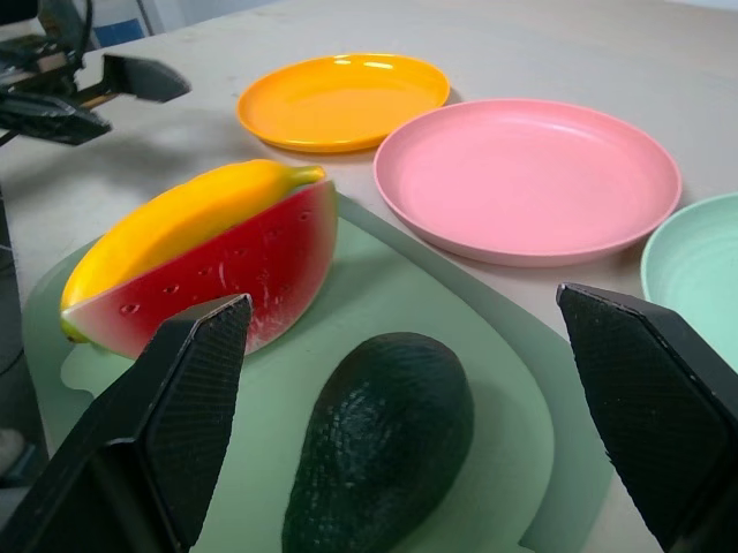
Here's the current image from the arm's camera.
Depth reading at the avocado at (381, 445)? ~140 millimeters.
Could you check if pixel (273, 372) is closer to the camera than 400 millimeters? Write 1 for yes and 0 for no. 1
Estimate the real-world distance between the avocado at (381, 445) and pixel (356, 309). ~106 millimeters.
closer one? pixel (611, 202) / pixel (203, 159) Pixel (611, 202).
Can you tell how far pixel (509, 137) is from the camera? ~348 millimeters.
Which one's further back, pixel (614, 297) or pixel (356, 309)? Pixel (356, 309).
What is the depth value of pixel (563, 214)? ~273 millimeters.
